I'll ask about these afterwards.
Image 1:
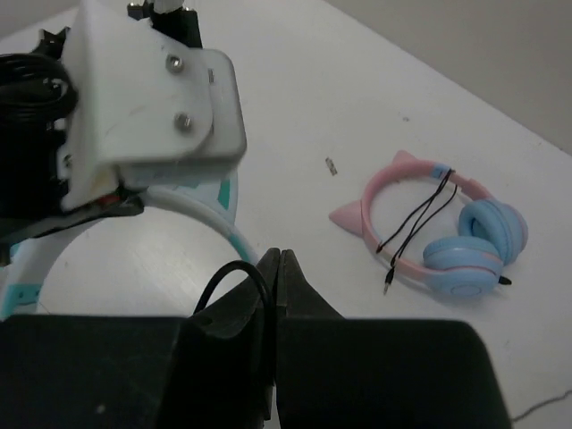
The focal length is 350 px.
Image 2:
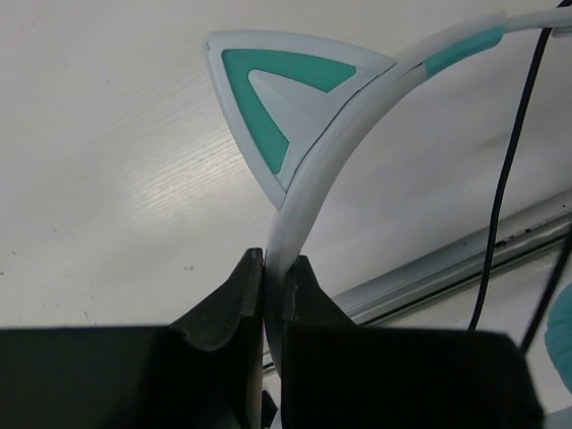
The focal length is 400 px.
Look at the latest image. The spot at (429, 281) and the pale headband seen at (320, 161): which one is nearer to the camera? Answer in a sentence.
The pale headband seen at (320, 161) is closer.

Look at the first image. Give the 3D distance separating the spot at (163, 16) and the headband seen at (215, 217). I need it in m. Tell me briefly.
0.141 meters

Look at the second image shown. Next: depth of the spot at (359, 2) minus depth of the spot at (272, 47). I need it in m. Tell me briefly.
0.211 meters behind.

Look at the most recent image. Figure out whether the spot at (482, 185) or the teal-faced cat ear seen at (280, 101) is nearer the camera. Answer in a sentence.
The closer one is the teal-faced cat ear seen at (280, 101).

